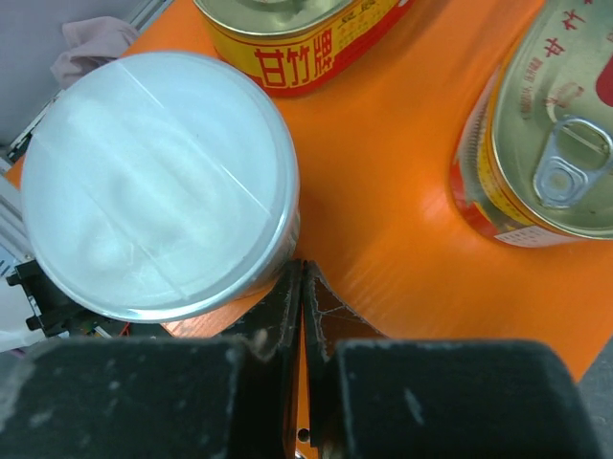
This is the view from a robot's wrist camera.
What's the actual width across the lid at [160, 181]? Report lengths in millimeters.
69 millimeters

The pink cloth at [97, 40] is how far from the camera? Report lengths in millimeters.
518 millimeters

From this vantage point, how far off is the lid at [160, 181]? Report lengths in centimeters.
9.4 centimeters

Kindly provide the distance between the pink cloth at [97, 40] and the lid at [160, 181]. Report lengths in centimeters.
55.7 centimeters

